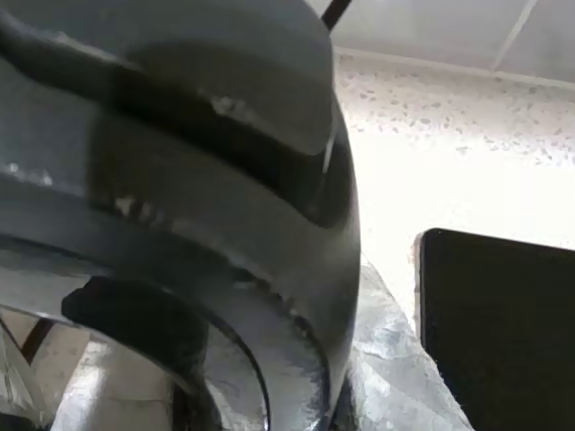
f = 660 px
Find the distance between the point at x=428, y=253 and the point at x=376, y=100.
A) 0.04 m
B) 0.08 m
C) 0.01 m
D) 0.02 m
B)

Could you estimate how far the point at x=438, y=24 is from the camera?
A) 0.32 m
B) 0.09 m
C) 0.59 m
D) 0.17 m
A)

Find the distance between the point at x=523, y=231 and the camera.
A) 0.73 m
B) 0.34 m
B)

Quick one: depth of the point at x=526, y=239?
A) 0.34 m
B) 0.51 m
A)

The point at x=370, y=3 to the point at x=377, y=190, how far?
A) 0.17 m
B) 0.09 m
B)

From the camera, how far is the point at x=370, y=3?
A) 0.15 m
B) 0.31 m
B)

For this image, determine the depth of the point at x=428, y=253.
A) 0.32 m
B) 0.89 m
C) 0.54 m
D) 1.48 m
A)

